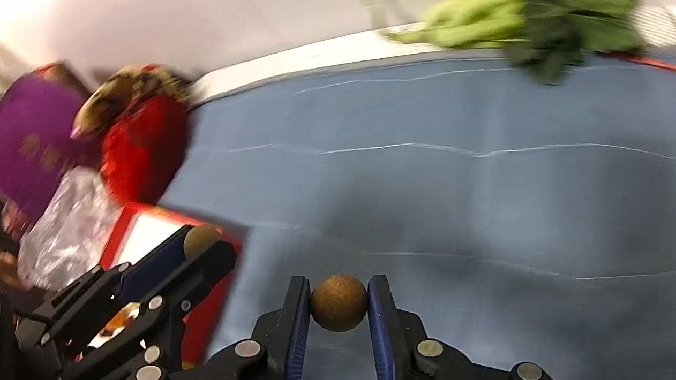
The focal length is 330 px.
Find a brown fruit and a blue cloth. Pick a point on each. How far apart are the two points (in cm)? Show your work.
Brown fruit: pixel (340, 299), depth ≈ 11.2 cm
Blue cloth: pixel (593, 227), depth ≈ 13.4 cm
Offset in the image plane ≈ 13.4 cm
Depth offset = 13.4 − 11.2 = 2.2 cm
Distance = √(offset in the image plane² + depth offset²) = √(13.4² + 2.2²) = 13.6 cm
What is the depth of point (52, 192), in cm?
46.4
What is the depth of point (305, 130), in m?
0.293
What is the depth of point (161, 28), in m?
0.414
